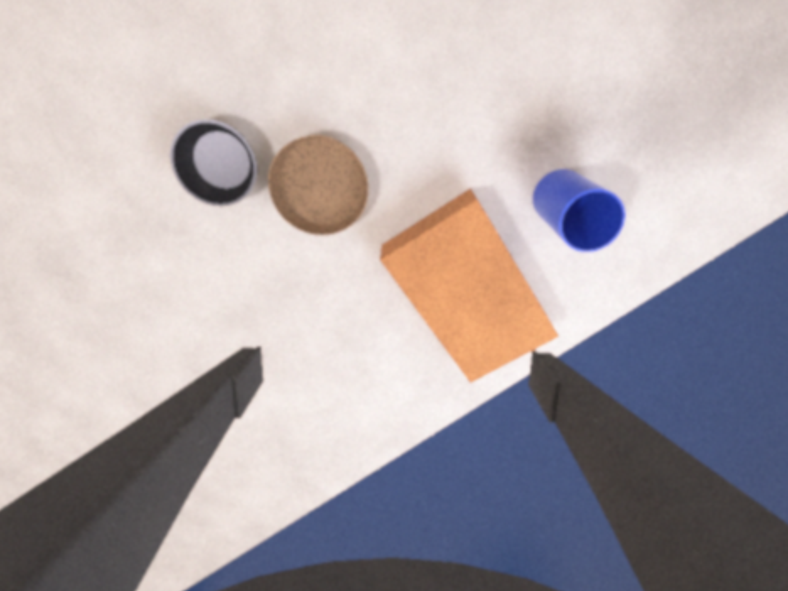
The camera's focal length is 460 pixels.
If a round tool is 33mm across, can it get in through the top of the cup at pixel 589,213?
yes
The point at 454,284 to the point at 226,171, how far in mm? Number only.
255
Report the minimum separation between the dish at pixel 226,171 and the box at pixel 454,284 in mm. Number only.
139
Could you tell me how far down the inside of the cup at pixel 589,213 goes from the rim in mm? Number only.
85
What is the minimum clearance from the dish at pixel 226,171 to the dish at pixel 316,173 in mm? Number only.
11
